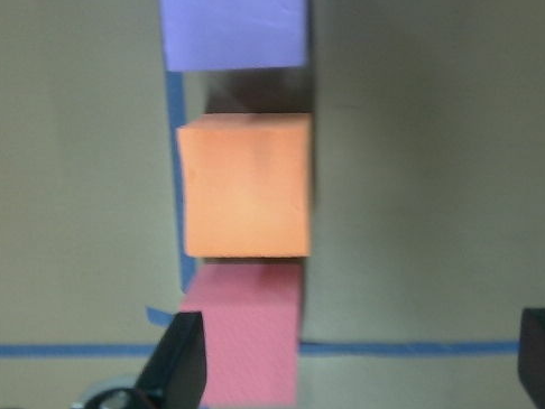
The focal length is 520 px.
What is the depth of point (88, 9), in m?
0.279
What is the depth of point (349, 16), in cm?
28.1
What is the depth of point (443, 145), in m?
0.301
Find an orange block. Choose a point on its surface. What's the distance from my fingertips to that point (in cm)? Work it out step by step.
Where the fingertips would meet: pixel (362, 320), depth ≈ 15.9 cm
Orange block: pixel (246, 161), depth ≈ 24.3 cm
Ahead = object depth − fingertip depth = 24.3 − 15.9 = 8.4 cm
Right of the fingertips ≈ -4.8 cm
Down from the fingertips ≈ -5.3 cm
Total distance = √(ahead² + right² + down²) = √(8.4² + (-4.8)² + (-5.3)²) = 11.0 cm
